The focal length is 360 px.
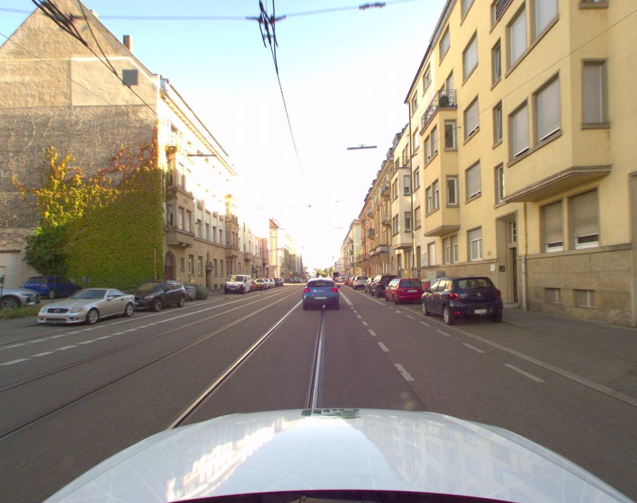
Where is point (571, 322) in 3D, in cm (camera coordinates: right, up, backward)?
(707, -196, -965)

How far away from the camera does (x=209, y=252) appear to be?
126 feet

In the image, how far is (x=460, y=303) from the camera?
10.6m

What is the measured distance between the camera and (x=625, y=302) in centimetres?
871

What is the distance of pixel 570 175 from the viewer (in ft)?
31.1

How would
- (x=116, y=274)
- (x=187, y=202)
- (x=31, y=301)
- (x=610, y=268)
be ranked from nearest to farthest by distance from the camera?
1. (x=610, y=268)
2. (x=31, y=301)
3. (x=116, y=274)
4. (x=187, y=202)

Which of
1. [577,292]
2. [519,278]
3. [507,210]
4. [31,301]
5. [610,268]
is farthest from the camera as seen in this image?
[31,301]

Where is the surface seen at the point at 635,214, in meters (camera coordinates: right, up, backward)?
(7.73, 0.88, -8.56)

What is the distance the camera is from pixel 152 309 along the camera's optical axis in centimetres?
1796

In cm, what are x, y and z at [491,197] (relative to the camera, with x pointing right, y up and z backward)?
(787, 240, -1616)

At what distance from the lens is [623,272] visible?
28.8 ft

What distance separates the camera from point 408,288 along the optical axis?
61.0 ft

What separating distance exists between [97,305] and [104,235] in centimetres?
1572

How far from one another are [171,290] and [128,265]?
9.31 meters

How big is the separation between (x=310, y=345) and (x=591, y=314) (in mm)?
8225

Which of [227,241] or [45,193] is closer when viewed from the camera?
[45,193]

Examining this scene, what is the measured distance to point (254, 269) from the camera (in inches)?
2086

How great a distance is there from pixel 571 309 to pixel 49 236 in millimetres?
32375

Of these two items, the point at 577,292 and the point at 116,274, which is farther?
the point at 116,274

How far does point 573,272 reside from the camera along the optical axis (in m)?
10.6

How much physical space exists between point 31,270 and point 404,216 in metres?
29.7

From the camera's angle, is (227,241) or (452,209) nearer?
(452,209)

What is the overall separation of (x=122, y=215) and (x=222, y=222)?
16745 millimetres
